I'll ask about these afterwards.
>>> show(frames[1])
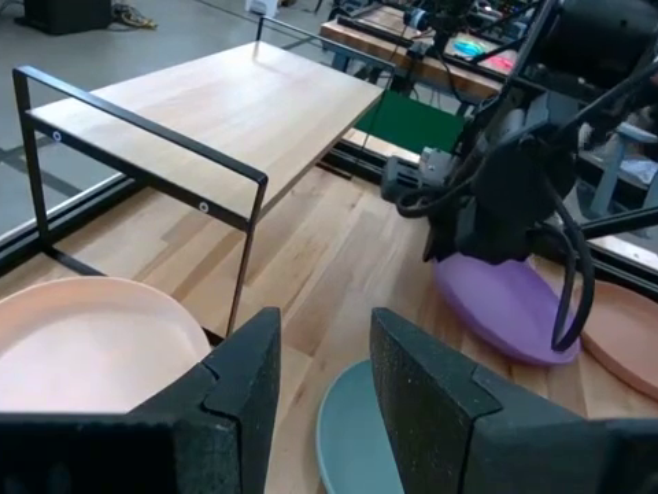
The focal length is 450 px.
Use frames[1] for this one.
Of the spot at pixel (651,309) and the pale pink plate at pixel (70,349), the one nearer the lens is the pale pink plate at pixel (70,349).
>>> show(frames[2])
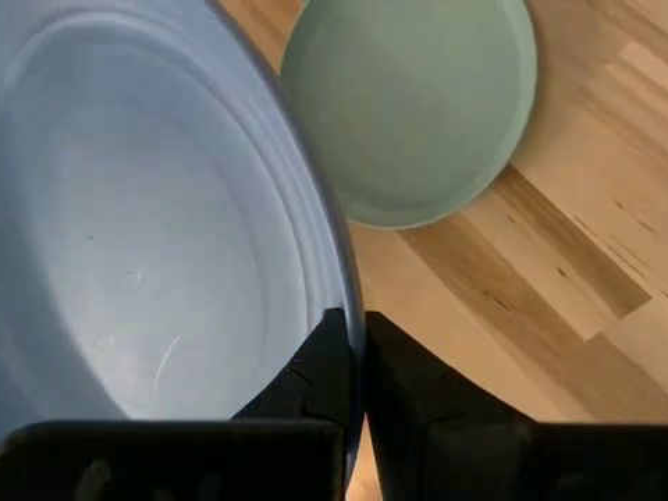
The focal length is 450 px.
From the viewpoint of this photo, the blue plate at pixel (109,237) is 15.7 centimetres away.
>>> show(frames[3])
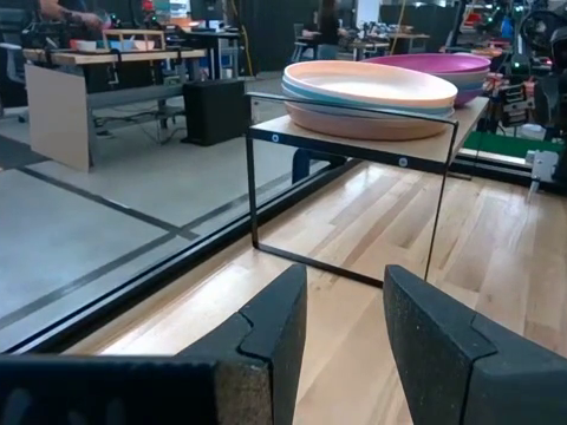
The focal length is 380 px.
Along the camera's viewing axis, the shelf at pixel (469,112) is 49.1 centimetres out.
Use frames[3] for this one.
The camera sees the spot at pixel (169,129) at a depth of 424.0 centimetres.
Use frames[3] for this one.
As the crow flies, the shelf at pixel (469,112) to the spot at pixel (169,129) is 409.6 centimetres.
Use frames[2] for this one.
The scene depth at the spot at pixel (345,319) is 9.7 centimetres.
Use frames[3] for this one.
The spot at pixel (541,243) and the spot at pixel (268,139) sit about 37.7 centimetres from each other.
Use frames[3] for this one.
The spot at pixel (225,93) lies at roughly 371.0 centimetres from the camera.
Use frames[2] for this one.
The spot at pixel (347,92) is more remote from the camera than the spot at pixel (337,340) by 25.3 centimetres.
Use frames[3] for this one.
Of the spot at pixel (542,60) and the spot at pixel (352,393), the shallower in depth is the spot at pixel (352,393).
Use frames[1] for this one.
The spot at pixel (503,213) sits 33.8 centimetres from the camera.
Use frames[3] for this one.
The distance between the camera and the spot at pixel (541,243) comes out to 46.9 centimetres.
